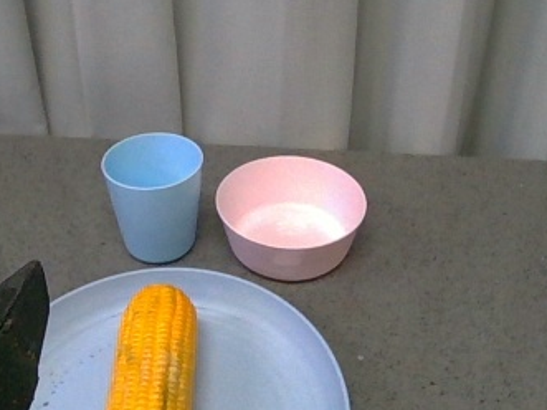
> Does aligning the hand with the corn involve moving right? Return a boolean.
False
> Tell me how much farther the gripper must advance to line up with the corn. Use cm.
16.9
